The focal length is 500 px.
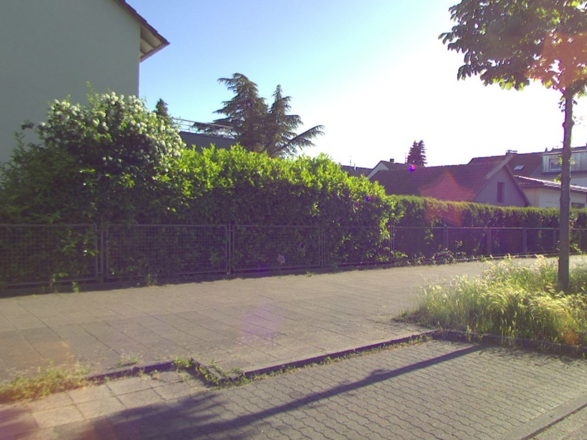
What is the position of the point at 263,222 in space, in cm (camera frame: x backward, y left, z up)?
(-1085, 63, -5)

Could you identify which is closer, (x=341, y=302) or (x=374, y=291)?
(x=341, y=302)

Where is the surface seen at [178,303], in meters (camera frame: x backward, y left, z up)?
(-7.22, 1.64, -1.16)

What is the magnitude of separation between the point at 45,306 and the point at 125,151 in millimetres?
3000

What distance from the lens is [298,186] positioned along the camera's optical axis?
1120cm

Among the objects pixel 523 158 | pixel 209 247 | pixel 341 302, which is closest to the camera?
pixel 341 302

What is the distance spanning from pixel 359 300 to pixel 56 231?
4990 mm

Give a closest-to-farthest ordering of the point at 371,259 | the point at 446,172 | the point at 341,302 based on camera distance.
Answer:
the point at 341,302 < the point at 371,259 < the point at 446,172

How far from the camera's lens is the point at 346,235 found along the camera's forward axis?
486 inches

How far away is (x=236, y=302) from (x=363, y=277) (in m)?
3.97

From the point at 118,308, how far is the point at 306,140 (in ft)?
156

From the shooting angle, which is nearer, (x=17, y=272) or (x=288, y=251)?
(x=17, y=272)

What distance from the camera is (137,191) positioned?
29.5 ft

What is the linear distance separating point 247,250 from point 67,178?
367 centimetres

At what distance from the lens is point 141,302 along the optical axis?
7222mm

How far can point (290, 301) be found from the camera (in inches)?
301

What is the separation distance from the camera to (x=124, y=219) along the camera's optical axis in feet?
28.7

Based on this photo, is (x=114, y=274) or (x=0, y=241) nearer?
(x=0, y=241)

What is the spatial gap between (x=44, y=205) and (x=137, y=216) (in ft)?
5.39

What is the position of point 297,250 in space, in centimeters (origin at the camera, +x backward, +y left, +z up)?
(-1125, -11, -66)

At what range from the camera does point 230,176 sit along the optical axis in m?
10.3

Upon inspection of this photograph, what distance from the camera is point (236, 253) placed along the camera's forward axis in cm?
1031

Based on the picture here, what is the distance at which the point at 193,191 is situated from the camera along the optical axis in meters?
9.54
